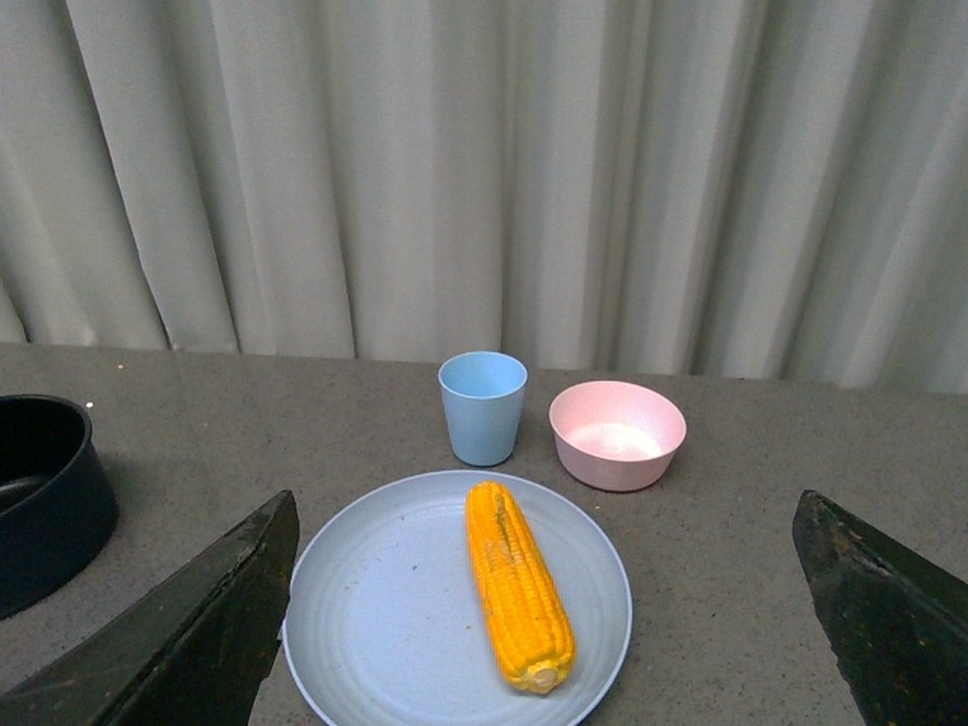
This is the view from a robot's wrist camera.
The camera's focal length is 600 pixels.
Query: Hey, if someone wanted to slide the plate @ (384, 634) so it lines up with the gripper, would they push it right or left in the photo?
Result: Right.
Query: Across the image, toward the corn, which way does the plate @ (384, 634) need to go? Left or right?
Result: Right.
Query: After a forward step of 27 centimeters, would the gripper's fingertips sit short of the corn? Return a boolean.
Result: False
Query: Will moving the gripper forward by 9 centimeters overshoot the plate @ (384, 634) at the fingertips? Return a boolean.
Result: False
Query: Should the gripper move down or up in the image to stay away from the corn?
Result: Up.
